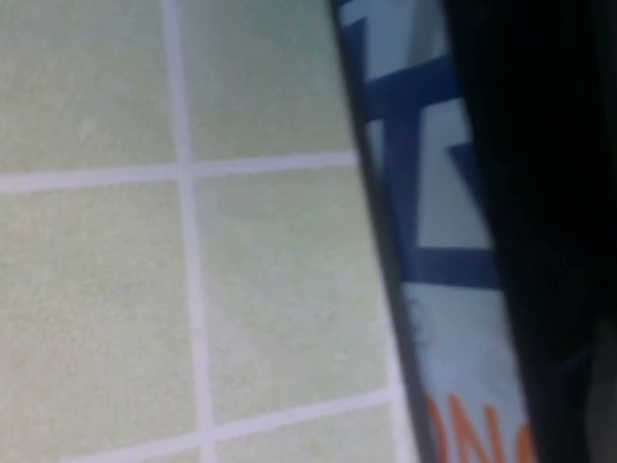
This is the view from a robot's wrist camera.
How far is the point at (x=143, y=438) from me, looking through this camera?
6.1 inches.
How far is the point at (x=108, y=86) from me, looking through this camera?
5.9 inches.
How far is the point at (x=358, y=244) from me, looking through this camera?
6.7 inches.
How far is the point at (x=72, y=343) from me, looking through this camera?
5.9 inches.
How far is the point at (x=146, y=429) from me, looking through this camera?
6.1 inches.
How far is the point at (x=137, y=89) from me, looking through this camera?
6.0 inches.
